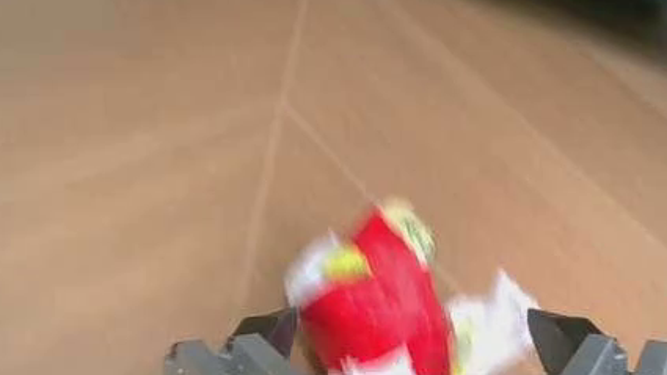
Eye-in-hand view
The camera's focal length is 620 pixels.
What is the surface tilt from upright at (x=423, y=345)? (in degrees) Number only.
59
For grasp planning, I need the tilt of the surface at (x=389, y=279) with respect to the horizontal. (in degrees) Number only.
20
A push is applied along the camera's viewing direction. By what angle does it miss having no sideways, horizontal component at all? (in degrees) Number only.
45
